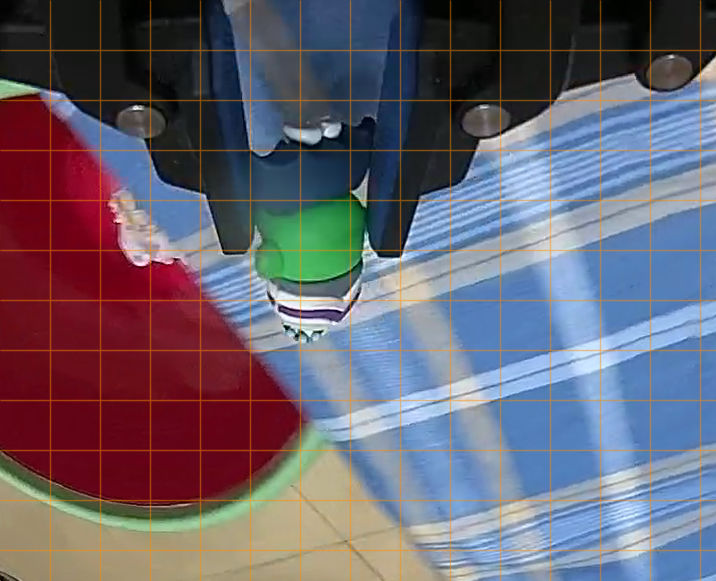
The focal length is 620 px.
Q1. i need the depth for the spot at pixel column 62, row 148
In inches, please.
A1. About 16.2 in.

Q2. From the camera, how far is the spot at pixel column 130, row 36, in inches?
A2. About 2.7 in.

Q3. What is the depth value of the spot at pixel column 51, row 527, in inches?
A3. About 49.5 in.

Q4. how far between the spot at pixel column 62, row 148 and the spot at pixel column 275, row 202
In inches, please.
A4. About 14.6 in.

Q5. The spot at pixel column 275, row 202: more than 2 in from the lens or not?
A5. Yes.

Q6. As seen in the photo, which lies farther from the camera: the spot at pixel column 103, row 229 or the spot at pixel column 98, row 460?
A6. The spot at pixel column 103, row 229.

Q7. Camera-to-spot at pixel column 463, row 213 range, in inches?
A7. About 7.2 in.

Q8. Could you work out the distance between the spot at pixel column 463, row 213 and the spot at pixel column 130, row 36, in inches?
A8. About 5.0 in.

